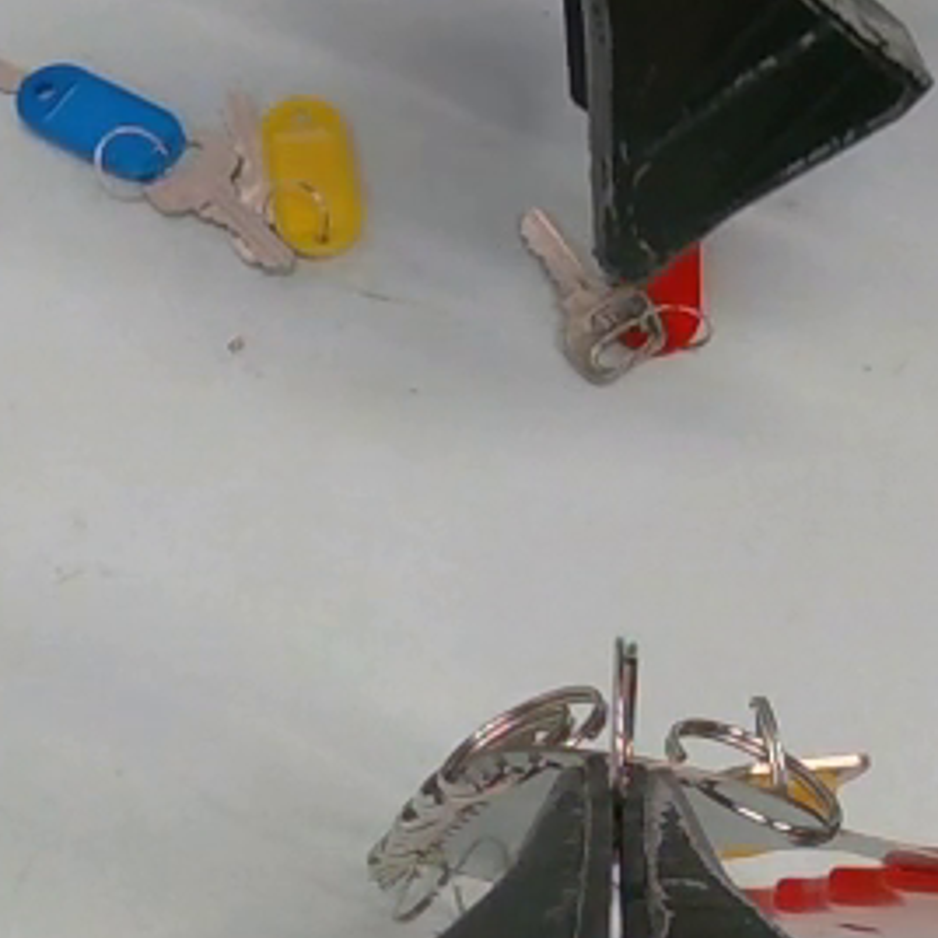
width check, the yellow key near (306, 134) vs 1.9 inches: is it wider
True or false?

false

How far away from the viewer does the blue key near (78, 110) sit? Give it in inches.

13.9

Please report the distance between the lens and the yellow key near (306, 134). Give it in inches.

13.8

